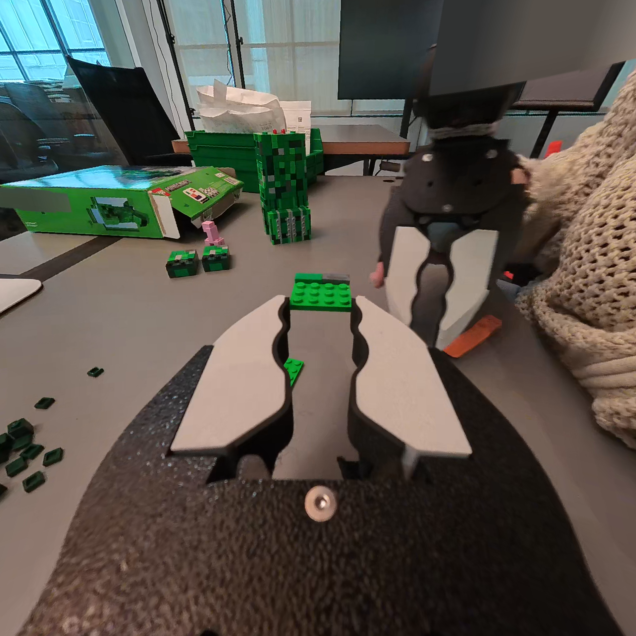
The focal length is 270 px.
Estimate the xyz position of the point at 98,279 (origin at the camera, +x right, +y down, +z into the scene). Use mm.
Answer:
(-281, -49, 341)

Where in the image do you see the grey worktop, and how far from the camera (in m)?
(120,326), 0.267 m

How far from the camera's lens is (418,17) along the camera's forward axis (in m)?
2.037

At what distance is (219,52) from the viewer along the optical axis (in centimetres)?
328.4

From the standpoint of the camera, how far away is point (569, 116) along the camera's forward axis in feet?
9.687

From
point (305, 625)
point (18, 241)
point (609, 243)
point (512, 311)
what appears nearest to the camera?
point (305, 625)

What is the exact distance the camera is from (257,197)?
66.4cm

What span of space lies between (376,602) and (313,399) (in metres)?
0.160

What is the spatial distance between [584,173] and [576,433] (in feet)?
0.709

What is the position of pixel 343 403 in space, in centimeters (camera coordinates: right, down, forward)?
(1.9, 6.3, 19.5)

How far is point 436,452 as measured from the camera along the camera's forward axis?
62mm

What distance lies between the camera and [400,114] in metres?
3.427

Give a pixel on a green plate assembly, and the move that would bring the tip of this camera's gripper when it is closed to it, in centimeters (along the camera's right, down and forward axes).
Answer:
(321,294), offset (0.1, -0.3, 0.1)

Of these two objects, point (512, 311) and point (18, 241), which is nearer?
point (512, 311)

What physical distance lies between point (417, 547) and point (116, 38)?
16.248 ft

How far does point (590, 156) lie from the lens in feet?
0.730

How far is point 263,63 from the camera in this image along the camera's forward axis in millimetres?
3322

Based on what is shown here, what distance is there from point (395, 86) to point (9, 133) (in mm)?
3435

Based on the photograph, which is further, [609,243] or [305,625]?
[609,243]
